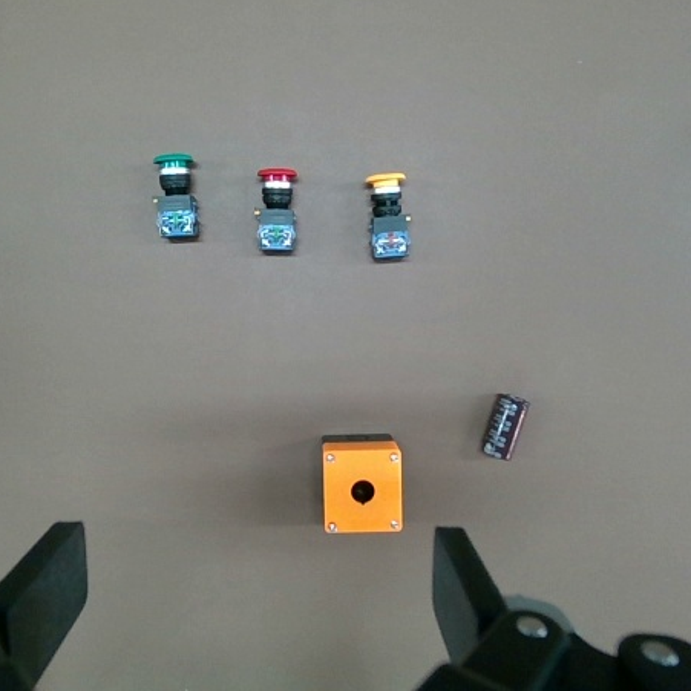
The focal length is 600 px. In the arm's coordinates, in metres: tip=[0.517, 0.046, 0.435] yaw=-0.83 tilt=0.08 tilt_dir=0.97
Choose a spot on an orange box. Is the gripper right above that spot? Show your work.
Orange box: at (363, 465)
Spot straight below the gripper: (298, 369)
Error right in the picture ≈ 0.060 m
Error up in the picture ≈ -0.084 m
Picture right, in the arm's axes = (cos(yaw), sin(yaw)) = (cos(-0.83), sin(-0.83)) = (0.675, -0.738)
Picture up, in the arm's axes = (-sin(yaw), cos(yaw)) = (0.738, 0.675)
Move = error right * picture right + error up * picture up = 0.060 * (0.675, -0.738) + (-0.084) * (0.738, 0.675) = (-0.021, -0.101) m
Goal = tip + move = (0.517, 0.046) + (-0.021, -0.101) = (0.496, -0.055) m
Distance to move = sqrt((-0.021)^2 + (-0.101)^2) = 0.103 m
Lined up (within 0.02 m)? 0.103 >= 0.02, so no
